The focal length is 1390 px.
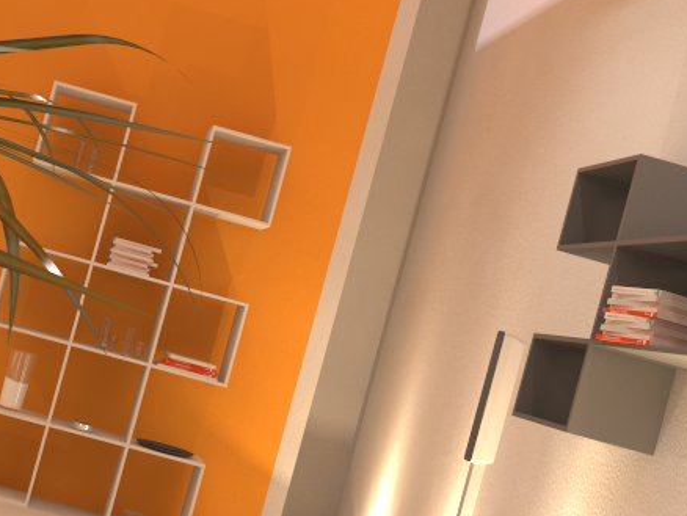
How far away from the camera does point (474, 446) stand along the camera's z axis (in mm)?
4673

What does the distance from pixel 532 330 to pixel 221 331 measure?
2255 mm

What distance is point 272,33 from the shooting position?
23.4 ft

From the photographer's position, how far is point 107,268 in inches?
260

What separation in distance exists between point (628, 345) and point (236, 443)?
370cm

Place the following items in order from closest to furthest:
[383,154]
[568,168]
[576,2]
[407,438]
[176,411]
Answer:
[568,168], [576,2], [407,438], [176,411], [383,154]

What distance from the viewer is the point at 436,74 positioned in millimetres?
7798

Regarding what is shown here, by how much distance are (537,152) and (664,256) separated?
6.34 feet

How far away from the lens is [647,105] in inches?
187

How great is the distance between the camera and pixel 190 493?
6775 millimetres

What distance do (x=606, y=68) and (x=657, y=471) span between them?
1.87 m

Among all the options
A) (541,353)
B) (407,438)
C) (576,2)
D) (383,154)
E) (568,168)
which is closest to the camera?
(541,353)

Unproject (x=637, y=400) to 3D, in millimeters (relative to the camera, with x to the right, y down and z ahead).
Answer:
(797, 392, 3928)

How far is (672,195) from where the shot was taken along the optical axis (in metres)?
3.96

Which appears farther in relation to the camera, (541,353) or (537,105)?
(537,105)

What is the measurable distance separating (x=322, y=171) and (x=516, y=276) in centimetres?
184

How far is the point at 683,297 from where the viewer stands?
359 cm

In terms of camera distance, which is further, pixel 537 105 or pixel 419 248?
pixel 419 248

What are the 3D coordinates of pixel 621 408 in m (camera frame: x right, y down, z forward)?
(0.75, 0.41, 3.92)

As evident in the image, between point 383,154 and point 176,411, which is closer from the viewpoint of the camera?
point 176,411

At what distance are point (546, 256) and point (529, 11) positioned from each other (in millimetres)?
1648

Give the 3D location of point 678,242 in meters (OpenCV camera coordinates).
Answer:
(0.82, -0.04, 3.55)

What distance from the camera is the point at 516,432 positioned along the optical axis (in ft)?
16.6
